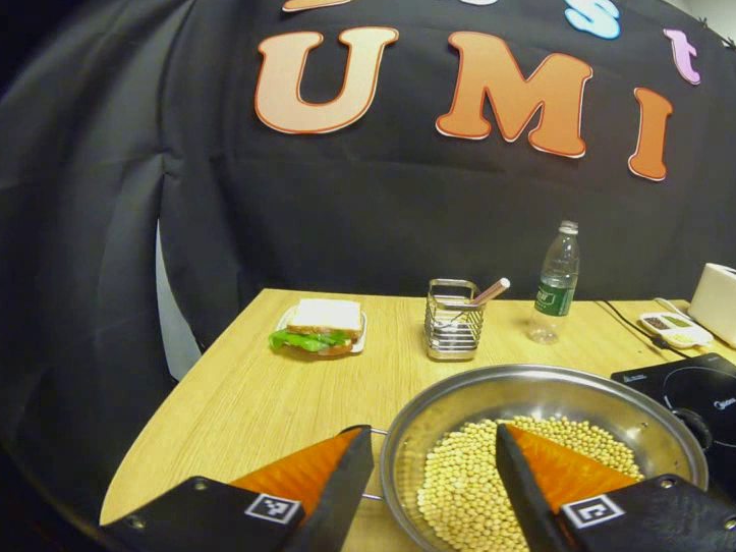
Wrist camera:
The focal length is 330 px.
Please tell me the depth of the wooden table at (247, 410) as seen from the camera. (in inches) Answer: 13.2
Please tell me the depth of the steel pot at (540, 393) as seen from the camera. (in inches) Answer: 11.8
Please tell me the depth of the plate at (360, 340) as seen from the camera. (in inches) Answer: 19.4
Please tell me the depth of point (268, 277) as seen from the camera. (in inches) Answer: 32.8
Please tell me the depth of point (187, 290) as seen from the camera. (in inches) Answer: 30.0
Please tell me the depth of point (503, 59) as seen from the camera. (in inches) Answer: 21.8
